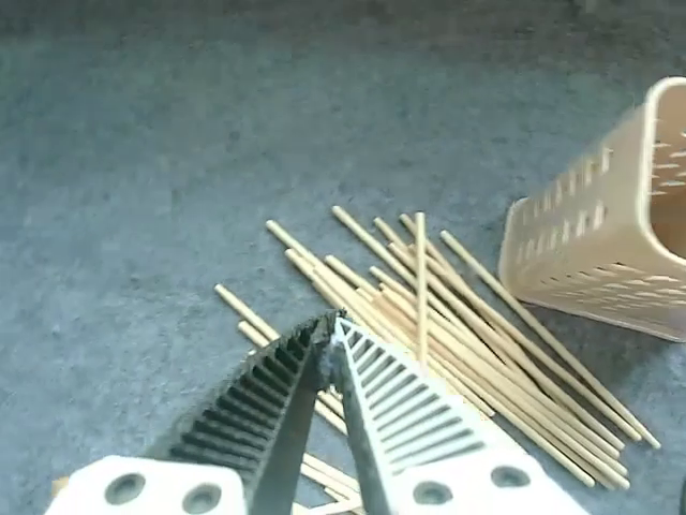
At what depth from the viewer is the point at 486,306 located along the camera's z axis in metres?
0.324

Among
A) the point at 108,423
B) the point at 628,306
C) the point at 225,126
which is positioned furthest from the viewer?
the point at 225,126

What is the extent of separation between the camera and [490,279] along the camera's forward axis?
331 millimetres

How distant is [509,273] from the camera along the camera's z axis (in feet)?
1.069

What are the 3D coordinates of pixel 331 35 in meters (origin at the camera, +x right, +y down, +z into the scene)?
(-0.009, -0.168, 0.372)

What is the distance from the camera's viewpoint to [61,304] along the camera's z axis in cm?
32.1

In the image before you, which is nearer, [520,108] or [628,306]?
[628,306]

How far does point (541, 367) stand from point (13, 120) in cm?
40.7

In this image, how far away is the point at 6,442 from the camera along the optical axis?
30.2cm

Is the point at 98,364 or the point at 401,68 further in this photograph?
the point at 401,68

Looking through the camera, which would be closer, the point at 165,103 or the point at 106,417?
the point at 106,417

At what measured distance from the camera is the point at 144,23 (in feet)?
1.211

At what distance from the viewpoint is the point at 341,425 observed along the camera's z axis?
0.306 metres

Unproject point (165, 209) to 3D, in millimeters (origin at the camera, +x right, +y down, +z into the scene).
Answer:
(-124, -32, 338)

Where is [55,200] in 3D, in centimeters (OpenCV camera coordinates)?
(-19.9, -3.9, 33.6)

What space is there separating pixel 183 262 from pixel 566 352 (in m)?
0.264

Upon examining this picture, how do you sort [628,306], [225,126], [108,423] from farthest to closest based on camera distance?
[225,126], [108,423], [628,306]

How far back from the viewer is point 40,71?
1.172ft

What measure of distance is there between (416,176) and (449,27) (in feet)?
0.413

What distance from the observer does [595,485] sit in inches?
12.15

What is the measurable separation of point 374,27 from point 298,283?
20.7cm

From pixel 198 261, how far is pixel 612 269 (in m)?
0.247

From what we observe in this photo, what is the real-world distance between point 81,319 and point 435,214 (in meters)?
0.249
